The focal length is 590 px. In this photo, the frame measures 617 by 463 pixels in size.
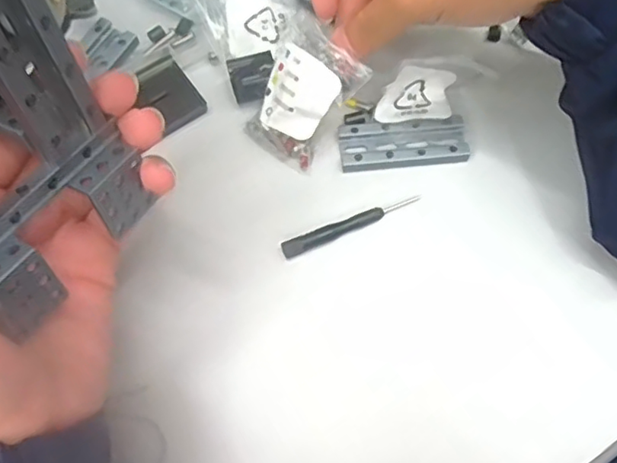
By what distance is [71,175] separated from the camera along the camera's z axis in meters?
0.20

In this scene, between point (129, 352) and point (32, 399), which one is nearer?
point (32, 399)

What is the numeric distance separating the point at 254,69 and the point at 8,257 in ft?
0.55

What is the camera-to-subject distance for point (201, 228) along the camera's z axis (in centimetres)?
28.8

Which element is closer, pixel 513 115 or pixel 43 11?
pixel 43 11

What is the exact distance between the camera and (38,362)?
190 millimetres

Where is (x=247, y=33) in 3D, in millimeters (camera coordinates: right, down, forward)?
(-33, -109, 323)

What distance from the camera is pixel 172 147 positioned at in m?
0.30

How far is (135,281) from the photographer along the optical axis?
27.4cm

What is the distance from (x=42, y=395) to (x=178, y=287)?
0.315 feet

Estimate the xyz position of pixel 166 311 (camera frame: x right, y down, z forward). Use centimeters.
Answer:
(-6.5, 3.7, 27.0)

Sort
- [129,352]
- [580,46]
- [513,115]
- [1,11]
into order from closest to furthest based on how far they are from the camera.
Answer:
[1,11], [580,46], [129,352], [513,115]

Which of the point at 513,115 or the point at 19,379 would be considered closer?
the point at 19,379

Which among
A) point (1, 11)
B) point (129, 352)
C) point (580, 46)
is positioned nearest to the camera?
point (1, 11)

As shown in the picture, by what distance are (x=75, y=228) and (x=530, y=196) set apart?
20.9 centimetres

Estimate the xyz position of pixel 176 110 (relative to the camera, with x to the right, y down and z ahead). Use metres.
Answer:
(-0.070, -0.064, 0.311)

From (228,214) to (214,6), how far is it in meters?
0.12

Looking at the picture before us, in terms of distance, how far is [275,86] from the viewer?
28.8cm

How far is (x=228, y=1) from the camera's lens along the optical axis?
1.052ft

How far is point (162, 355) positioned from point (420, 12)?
18.0 cm

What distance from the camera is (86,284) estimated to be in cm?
22.1

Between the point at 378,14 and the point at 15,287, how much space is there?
0.17 metres

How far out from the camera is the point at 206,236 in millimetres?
286
